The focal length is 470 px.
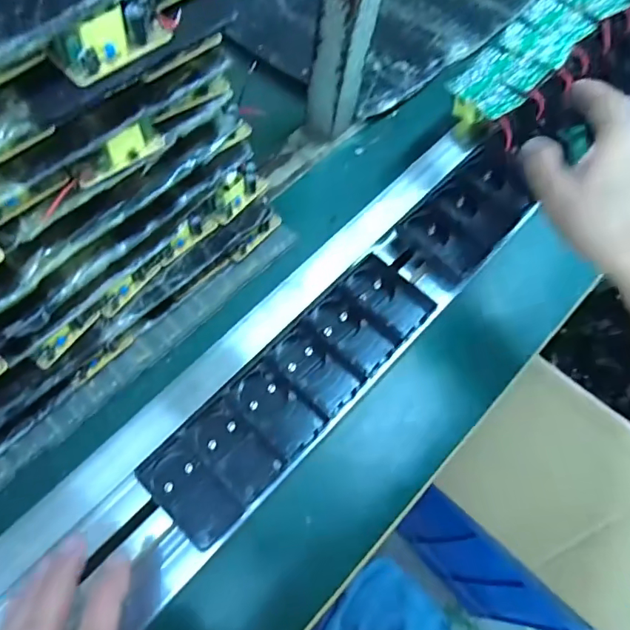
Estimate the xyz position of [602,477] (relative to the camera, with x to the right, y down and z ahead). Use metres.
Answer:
(0.273, 0.161, 0.487)

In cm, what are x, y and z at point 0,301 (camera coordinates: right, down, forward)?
(-21.1, -0.9, 29.0)

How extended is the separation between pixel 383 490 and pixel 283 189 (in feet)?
1.037

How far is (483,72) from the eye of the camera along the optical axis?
49.5cm

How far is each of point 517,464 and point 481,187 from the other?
286 millimetres

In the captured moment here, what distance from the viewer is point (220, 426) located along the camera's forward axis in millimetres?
339

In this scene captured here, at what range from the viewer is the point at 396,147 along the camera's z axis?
56.3 centimetres

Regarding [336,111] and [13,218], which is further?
[336,111]

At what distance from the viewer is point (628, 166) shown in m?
0.343

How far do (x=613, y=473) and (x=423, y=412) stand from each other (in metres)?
0.199

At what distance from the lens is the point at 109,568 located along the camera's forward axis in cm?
22.1

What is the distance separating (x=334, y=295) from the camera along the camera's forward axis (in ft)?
1.273

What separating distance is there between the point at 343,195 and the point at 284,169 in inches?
2.77

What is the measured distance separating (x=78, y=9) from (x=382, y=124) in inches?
15.61

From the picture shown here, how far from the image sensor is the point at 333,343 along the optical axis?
1.190 feet

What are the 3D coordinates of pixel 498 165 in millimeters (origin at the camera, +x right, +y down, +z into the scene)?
(166, -136, 483)

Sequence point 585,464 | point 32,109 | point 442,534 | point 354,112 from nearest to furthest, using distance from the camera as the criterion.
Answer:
point 32,109, point 585,464, point 354,112, point 442,534

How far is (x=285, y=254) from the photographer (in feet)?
1.547

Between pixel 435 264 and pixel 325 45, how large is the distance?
23.2cm

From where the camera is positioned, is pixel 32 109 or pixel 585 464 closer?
pixel 32 109

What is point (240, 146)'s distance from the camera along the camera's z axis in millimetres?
409

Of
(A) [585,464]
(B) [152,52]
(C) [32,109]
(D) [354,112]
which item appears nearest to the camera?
(C) [32,109]

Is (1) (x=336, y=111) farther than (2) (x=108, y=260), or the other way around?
(1) (x=336, y=111)
